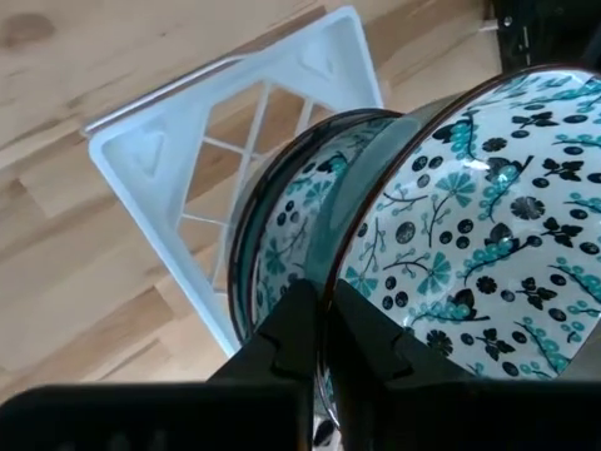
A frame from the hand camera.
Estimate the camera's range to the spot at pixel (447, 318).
about 16.7 centimetres

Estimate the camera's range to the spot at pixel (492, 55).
about 49.5 centimetres

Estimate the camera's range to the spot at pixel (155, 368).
about 35.1 centimetres

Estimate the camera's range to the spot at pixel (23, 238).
about 27.2 centimetres

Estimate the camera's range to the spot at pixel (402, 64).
about 42.0 centimetres

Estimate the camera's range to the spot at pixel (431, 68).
about 44.3 centimetres

